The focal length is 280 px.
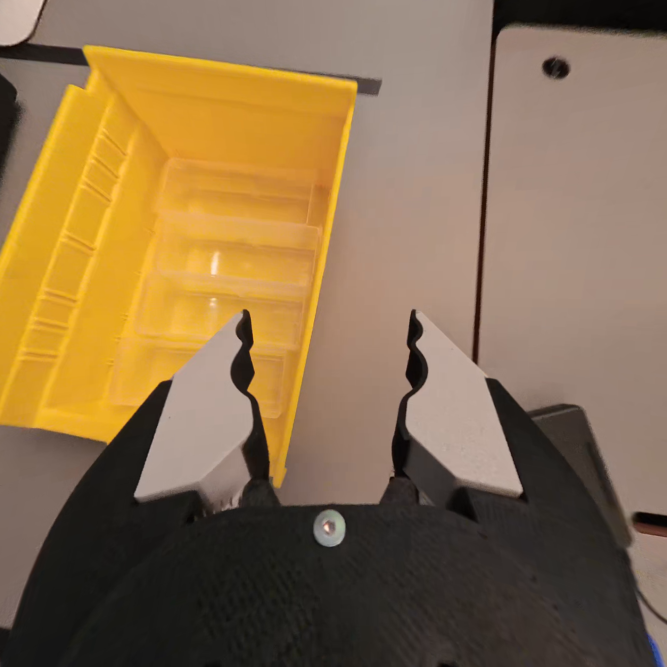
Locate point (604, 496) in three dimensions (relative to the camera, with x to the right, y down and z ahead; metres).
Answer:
(0.250, 0.150, 0.257)

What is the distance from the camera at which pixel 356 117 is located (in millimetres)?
319

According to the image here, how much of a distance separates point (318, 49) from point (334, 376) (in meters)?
0.387

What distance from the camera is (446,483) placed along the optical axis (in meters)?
0.063

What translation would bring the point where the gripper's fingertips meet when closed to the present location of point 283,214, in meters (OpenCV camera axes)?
(-0.052, -0.113, 0.145)

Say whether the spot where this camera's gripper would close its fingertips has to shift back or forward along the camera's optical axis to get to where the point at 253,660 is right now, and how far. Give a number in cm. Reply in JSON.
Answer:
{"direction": "back", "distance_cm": 11.6}

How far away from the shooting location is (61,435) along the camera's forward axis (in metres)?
0.267

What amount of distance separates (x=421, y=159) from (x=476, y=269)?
0.136 metres

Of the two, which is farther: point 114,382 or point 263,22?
point 263,22

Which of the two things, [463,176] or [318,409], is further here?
[463,176]

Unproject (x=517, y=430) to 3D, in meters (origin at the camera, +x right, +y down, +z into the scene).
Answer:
(0.048, 0.025, 0.072)

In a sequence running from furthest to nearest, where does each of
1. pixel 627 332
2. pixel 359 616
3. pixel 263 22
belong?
pixel 263 22 > pixel 627 332 > pixel 359 616

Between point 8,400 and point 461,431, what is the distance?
0.295 metres

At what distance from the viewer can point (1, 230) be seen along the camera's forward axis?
30.2 cm

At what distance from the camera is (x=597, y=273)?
12.20 inches

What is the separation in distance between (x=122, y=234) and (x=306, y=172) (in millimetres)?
188

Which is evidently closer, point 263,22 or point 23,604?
point 23,604

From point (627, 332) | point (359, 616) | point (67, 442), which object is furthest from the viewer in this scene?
point (627, 332)

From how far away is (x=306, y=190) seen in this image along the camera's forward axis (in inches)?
11.82

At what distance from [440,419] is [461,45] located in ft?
1.531

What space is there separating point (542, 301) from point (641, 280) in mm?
112

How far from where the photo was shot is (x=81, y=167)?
22.2cm

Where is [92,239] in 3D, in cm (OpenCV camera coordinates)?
(-20.6, -8.1, 24.0)

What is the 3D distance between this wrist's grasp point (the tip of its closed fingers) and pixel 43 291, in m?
0.224

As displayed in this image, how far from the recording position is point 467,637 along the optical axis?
39 millimetres

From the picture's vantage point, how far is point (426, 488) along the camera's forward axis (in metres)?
0.069

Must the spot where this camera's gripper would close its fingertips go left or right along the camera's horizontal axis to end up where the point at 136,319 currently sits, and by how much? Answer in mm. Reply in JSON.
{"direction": "left", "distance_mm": 198}
